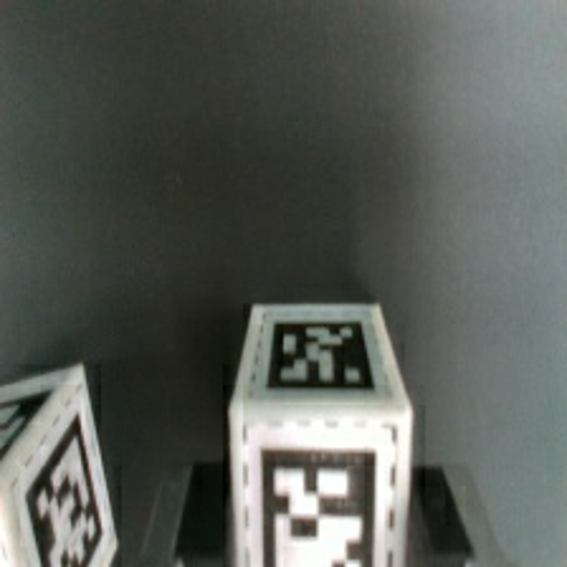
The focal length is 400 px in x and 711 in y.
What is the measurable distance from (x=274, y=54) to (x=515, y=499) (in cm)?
8.6

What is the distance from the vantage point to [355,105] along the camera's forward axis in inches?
3.48

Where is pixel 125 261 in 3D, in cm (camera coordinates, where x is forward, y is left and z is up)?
(9.6, 3.9, 0.2)

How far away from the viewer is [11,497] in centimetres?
7.5

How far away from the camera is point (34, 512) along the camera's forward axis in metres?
0.081

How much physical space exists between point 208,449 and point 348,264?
45 mm

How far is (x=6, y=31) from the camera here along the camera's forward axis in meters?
0.088

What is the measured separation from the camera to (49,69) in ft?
0.293

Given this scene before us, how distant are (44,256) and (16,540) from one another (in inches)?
1.49

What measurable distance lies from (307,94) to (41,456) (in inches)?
2.81

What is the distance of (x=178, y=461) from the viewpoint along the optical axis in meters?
0.104

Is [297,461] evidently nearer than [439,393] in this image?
Yes

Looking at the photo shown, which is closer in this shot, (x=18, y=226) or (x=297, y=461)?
(x=297, y=461)

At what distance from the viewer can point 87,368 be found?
10.0 centimetres

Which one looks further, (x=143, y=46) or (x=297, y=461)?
(x=143, y=46)

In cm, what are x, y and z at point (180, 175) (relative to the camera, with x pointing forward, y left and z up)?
(9.2, 2.5, 1.3)

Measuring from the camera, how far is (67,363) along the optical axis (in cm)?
10.0

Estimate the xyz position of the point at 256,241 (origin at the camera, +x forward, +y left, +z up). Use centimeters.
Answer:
(9.4, 0.7, 0.5)

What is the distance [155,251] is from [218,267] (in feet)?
0.050

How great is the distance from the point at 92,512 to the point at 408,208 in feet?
0.285

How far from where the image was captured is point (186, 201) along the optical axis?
93 millimetres
